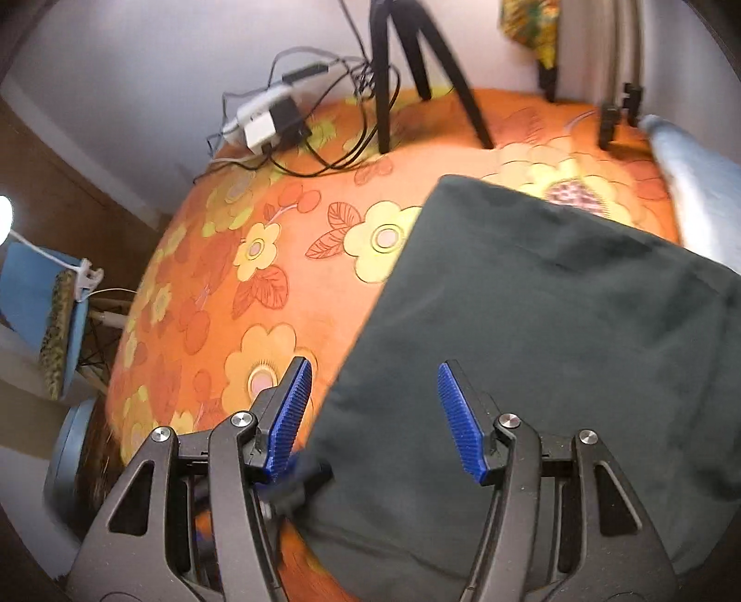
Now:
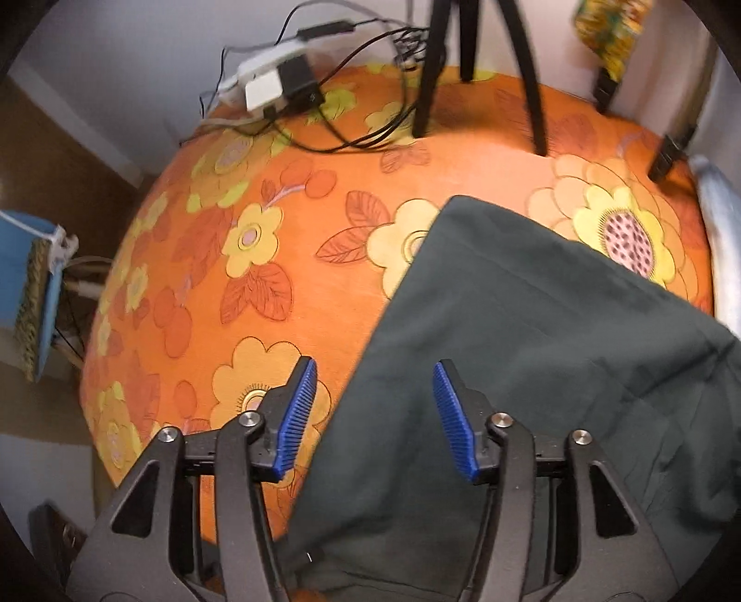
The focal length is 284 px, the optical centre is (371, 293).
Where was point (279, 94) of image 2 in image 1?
[273, 131]
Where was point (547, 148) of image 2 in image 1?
[493, 141]
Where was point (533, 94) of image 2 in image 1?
[467, 98]
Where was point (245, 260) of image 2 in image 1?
[252, 267]
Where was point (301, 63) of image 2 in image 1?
[289, 103]
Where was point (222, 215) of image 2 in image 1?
[233, 235]
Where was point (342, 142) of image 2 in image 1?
[324, 166]
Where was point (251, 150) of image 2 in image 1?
[254, 181]
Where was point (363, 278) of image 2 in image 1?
[341, 266]
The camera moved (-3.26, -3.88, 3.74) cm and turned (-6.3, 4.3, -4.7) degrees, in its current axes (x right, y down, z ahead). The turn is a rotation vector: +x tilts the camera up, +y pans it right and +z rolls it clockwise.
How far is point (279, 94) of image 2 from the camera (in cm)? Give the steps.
Same point in image 1: (273, 131)
Lens distortion: too large to triangulate
Depth by eye ≈ 23.8 cm
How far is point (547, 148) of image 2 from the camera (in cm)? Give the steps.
Same point in image 1: (493, 141)
Lens distortion: too large to triangulate
Depth by eye ≈ 17.2 cm
